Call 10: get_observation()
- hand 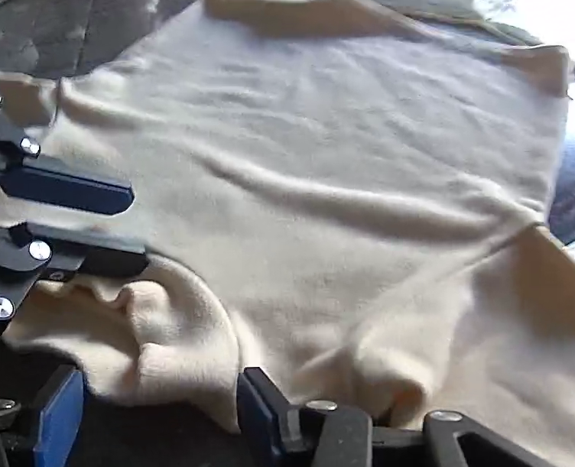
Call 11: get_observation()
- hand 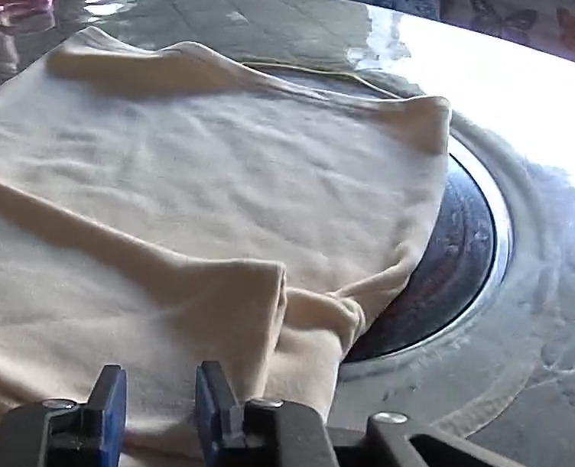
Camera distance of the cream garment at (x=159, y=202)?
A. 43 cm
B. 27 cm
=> B
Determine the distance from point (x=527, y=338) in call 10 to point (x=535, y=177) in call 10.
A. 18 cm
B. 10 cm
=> B
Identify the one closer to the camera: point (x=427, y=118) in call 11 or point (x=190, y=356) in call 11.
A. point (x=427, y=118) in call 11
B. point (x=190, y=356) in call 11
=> B
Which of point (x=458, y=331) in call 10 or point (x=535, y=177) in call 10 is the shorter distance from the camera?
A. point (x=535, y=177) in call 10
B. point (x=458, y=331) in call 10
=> B
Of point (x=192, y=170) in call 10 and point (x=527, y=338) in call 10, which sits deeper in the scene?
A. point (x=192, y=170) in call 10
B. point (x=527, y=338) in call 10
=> A
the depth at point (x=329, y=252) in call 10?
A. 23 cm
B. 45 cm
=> A
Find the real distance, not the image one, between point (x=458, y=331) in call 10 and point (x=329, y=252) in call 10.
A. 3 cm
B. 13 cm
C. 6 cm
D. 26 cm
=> C
